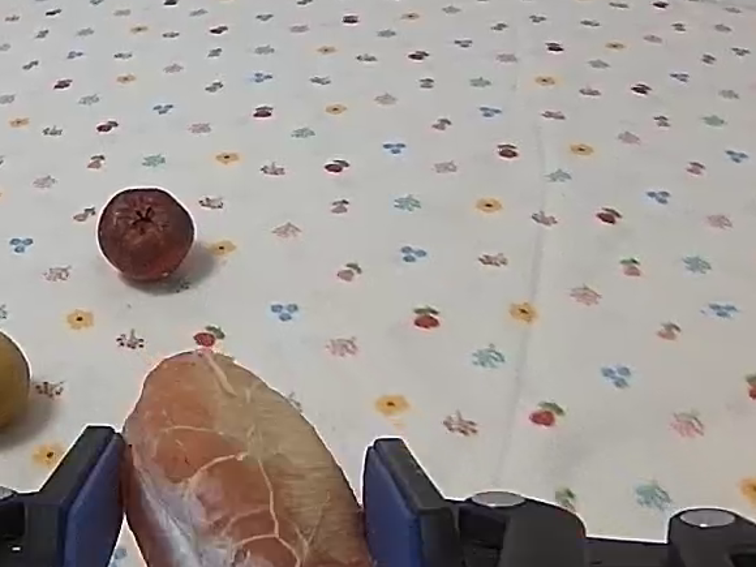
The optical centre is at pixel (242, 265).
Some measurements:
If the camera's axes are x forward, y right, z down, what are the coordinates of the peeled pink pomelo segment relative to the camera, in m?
(0.118, 0.001, 0.037)
